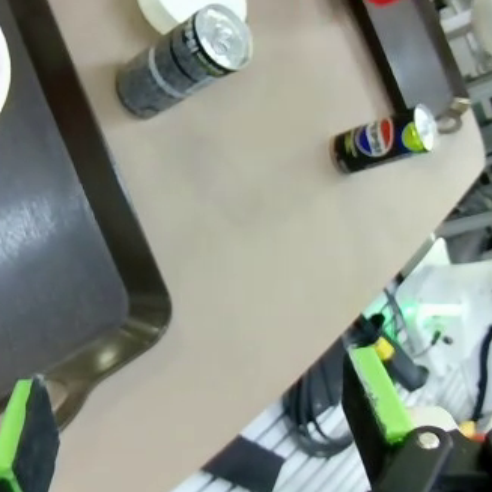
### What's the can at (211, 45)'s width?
0.047 metres.

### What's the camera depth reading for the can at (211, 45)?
0.362 metres.

